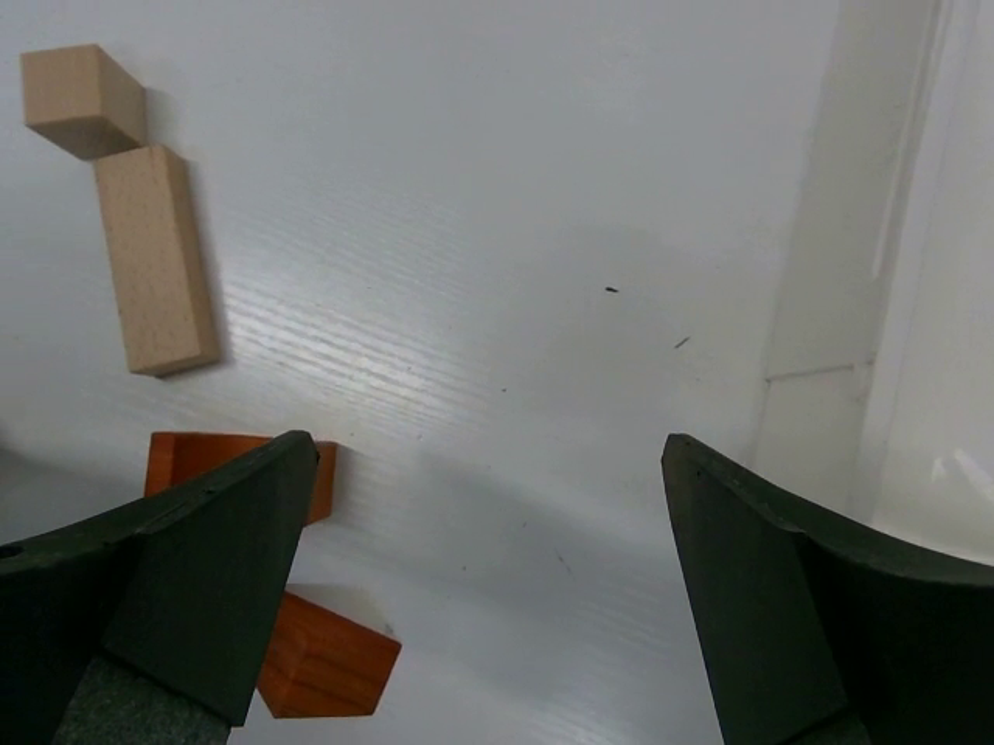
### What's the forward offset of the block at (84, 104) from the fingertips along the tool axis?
14.0 centimeters.

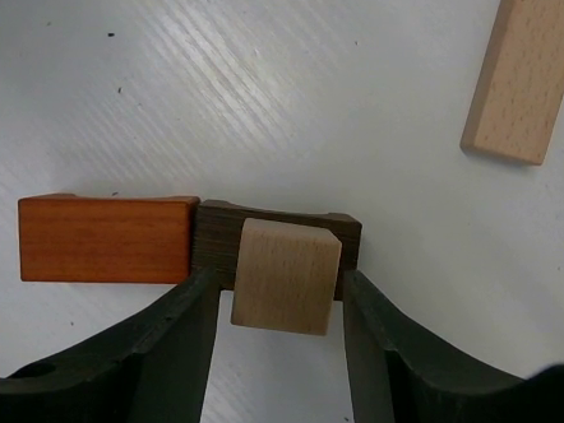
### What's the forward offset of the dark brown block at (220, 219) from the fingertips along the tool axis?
3.1 centimeters.

